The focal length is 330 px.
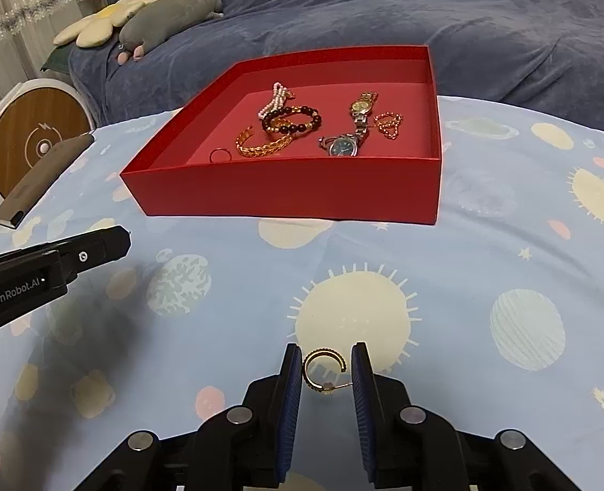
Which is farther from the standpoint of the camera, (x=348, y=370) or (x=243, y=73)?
(x=243, y=73)

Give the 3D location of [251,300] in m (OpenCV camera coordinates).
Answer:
(-0.030, 0.032, 0.191)

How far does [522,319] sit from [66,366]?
297 mm

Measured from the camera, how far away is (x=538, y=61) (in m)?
0.505

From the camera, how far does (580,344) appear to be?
0.404 ft

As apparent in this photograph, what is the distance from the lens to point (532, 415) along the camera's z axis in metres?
0.110

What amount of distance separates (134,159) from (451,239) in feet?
0.835

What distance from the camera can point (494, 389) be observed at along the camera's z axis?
12.5 cm

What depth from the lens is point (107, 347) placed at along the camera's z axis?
188mm

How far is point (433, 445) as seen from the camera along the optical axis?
0.061 m

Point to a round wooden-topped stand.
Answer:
(38, 139)

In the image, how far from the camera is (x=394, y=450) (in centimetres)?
6.6

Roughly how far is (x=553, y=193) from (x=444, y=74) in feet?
1.822

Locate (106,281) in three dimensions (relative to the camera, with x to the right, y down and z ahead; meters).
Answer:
(-0.157, 0.026, 0.231)

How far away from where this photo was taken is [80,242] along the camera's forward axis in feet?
0.474

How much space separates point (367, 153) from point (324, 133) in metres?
0.056

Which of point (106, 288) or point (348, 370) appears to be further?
point (106, 288)
